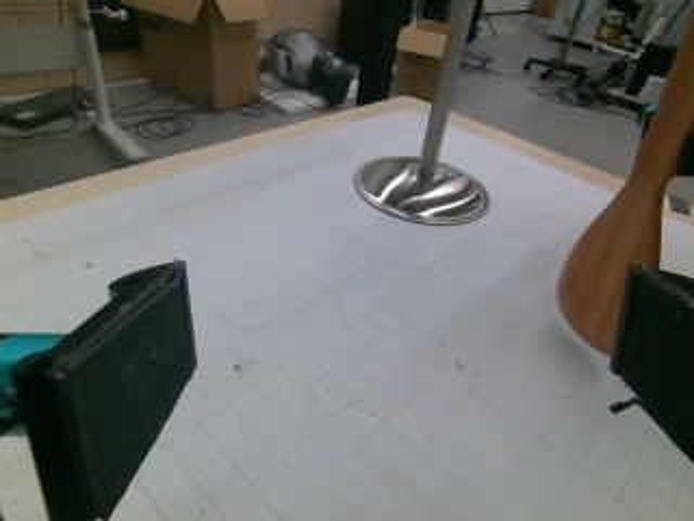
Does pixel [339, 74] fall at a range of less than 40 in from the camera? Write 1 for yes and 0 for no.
0
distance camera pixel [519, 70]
361.6 cm
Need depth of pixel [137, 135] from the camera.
197.5 cm
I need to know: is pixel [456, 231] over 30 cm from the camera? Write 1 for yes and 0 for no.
1
